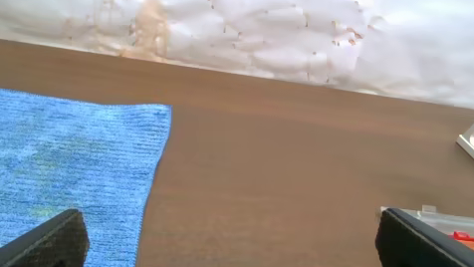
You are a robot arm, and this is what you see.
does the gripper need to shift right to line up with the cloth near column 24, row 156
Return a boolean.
false

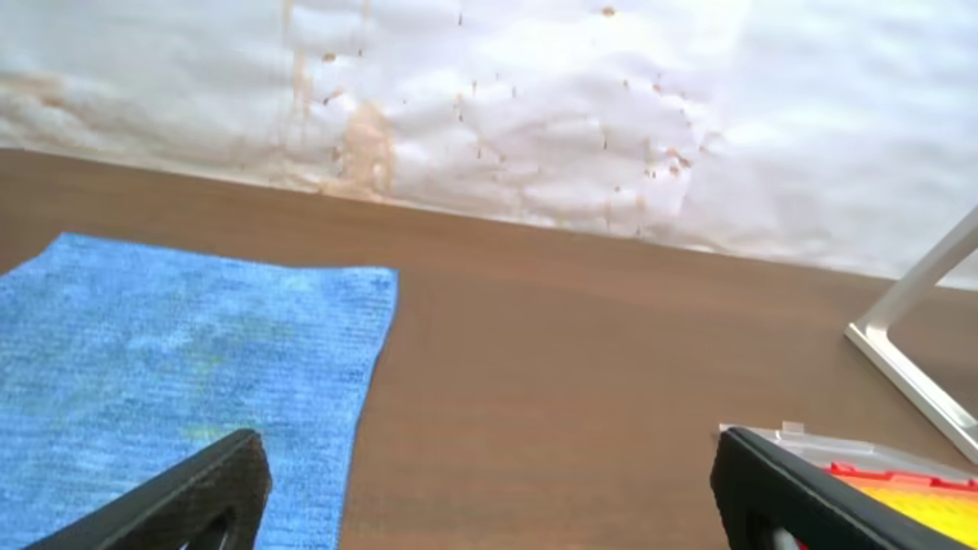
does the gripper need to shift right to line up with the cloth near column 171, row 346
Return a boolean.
false

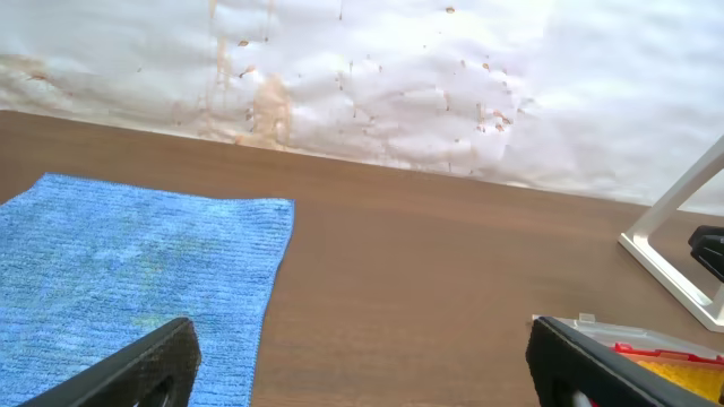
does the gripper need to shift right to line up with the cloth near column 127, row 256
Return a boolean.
false

